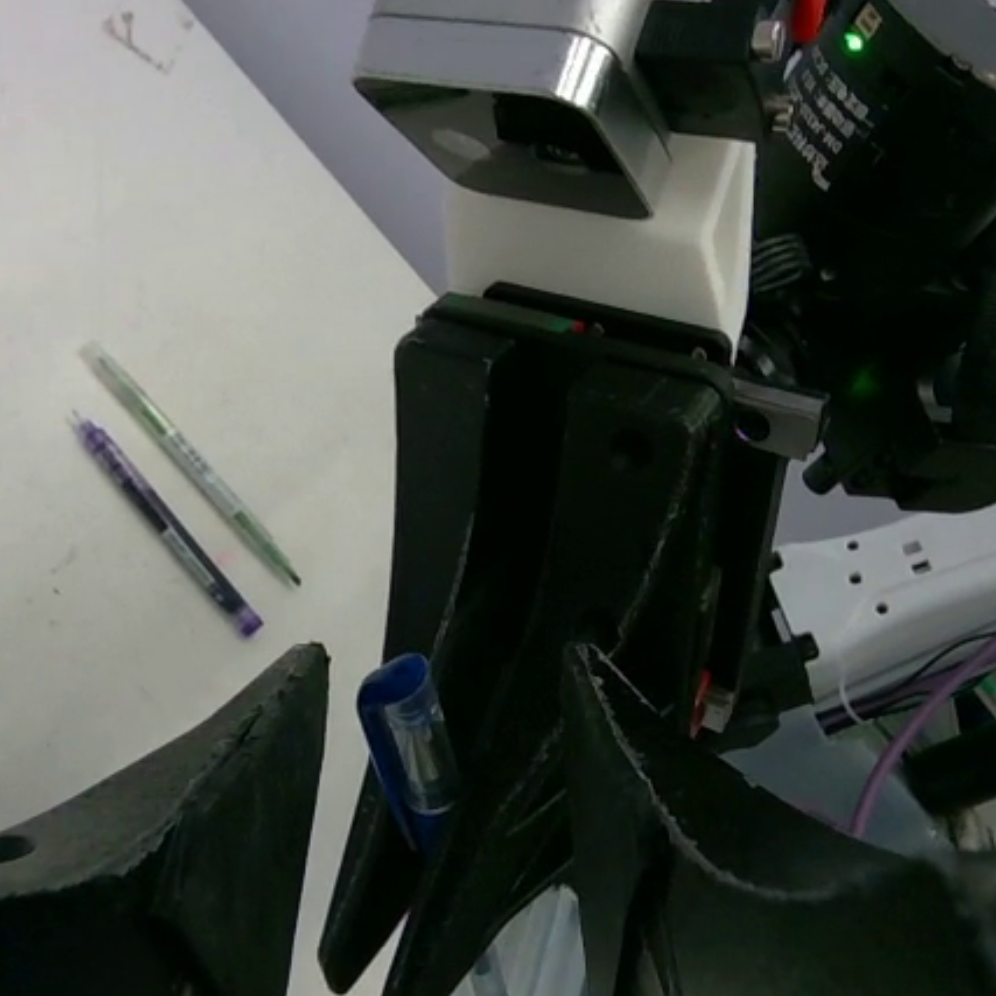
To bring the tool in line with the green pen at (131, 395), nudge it left.
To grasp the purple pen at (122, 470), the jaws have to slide left.
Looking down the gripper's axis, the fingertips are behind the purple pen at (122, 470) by 19 centimetres.
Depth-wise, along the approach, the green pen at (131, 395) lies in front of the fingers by 23 centimetres.
